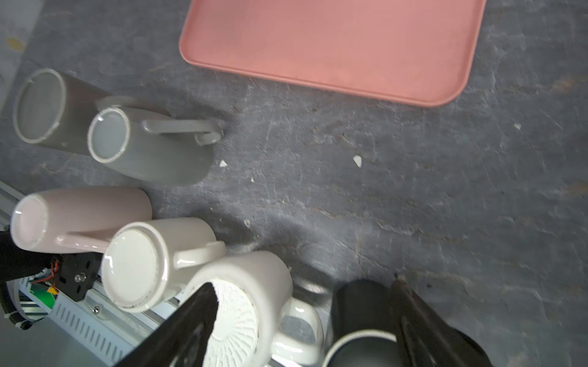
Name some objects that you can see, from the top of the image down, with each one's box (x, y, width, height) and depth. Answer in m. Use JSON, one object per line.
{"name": "pink tray", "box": [180, 0, 306, 107], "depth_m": 0.243}
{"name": "gray mug", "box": [87, 106, 135, 79], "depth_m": 0.207}
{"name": "white mug", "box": [101, 218, 124, 95], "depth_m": 0.200}
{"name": "white mug", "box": [186, 251, 137, 116], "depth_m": 0.169}

